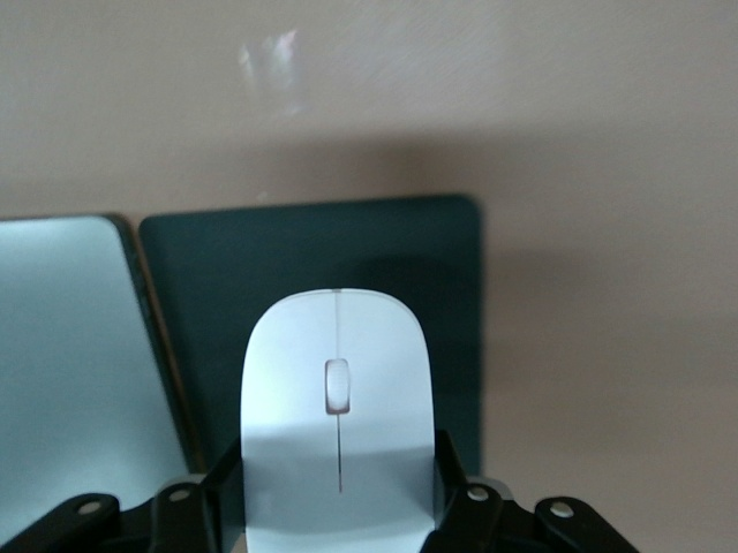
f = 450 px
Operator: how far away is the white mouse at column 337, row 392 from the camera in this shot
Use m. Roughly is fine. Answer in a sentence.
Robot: The range from the camera to the white mouse at column 337, row 392 is 0.14 meters.
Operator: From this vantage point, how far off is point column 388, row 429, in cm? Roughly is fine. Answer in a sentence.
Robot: From where the picture was taken, point column 388, row 429 is about 14 centimeters away.
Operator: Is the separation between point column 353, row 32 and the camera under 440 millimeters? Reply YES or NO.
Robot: YES.
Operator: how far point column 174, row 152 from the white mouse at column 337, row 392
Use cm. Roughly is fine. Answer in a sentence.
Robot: The direct distance between point column 174, row 152 and the white mouse at column 337, row 392 works out to 14 centimeters.
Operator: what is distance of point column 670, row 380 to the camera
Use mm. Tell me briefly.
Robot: Point column 670, row 380 is at a depth of 222 millimeters.
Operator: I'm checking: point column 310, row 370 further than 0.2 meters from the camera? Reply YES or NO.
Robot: NO.
